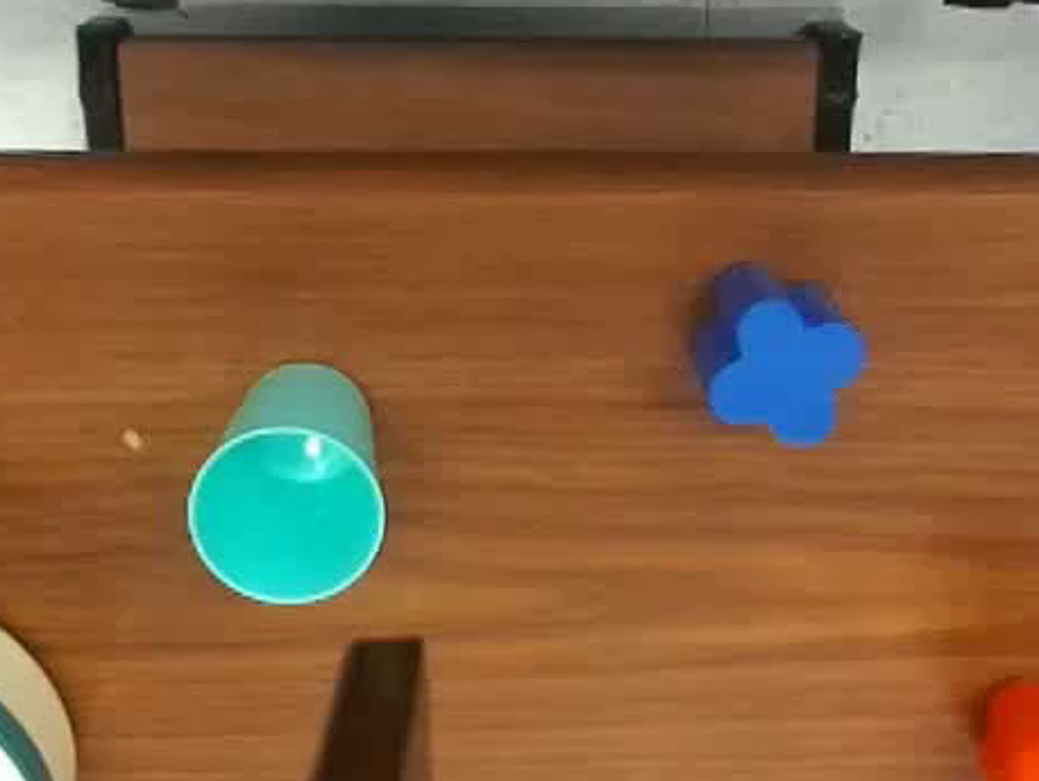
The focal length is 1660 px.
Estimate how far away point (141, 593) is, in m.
0.495
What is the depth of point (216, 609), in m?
0.499
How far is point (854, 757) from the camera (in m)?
0.534
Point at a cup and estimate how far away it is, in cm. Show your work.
Location: (289, 500)
Edge pixels: (220, 440), (380, 539)
Size in pixels = sqrt((380 - 220)^2 + (539 - 440)^2) = 188 px
Physical size: about 4.9 cm
Distance = focal length * physical size / size in pixels = 1660 * 4.9 / 188 = 43.3 cm
